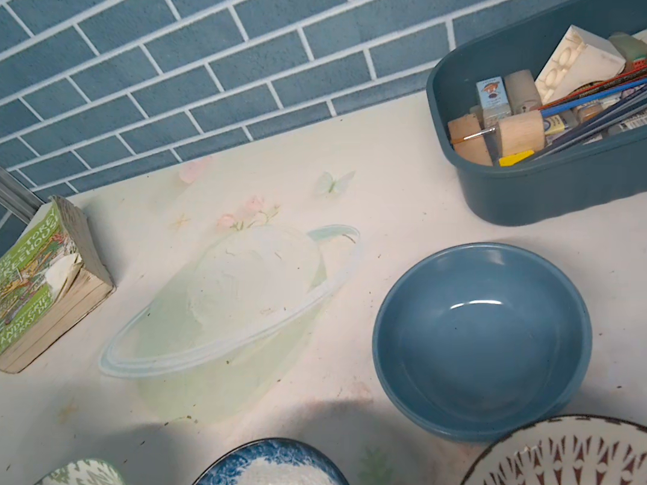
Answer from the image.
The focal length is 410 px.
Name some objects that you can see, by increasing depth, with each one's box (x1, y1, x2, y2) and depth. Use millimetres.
blue bowl: [373, 243, 592, 442]; 264 mm
wooden block: [498, 110, 545, 157]; 303 mm
wooden block: [448, 113, 493, 166]; 325 mm
Saturn shaped planet print: [99, 223, 361, 422]; 361 mm

